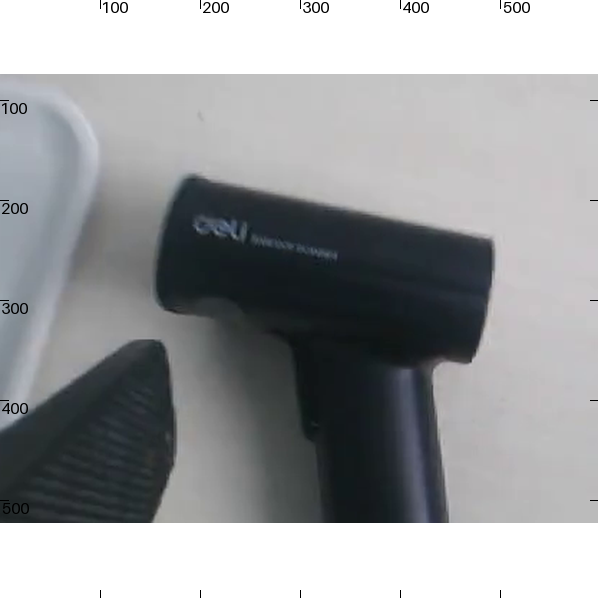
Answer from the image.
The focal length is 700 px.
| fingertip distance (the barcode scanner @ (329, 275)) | 91 millimeters. |
